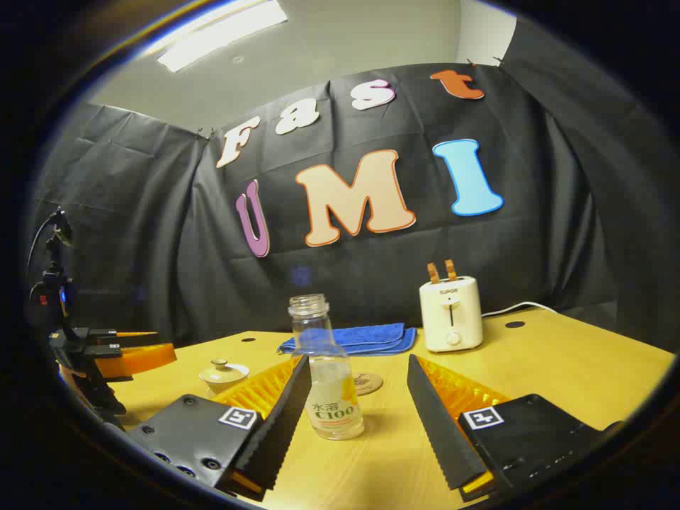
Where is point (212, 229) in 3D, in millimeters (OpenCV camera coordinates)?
(-631, -147, 987)

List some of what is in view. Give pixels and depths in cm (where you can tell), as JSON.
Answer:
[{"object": "coaster", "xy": [367, 383], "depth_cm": 31.0}, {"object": "uncapped water bottle", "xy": [329, 375]}]

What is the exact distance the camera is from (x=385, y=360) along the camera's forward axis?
0.421m

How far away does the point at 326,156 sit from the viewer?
79.2cm

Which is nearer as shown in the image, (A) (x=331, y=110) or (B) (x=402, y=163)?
(B) (x=402, y=163)

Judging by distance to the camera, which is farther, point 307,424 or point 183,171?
point 183,171

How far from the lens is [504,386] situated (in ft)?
0.640

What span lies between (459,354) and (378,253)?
1.365 feet

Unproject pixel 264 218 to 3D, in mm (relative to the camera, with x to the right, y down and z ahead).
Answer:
(-307, -167, 871)

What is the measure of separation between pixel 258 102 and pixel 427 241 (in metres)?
1.574

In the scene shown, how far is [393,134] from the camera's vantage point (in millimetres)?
695

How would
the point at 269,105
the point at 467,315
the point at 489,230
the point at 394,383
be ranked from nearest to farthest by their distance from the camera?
the point at 394,383, the point at 467,315, the point at 489,230, the point at 269,105

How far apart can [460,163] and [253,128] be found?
1.101m

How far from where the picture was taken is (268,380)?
0.104m

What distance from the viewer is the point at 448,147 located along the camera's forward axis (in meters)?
0.611

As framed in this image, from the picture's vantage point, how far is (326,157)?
793 millimetres

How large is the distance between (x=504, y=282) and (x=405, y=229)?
35.6cm

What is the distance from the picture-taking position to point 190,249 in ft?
3.418
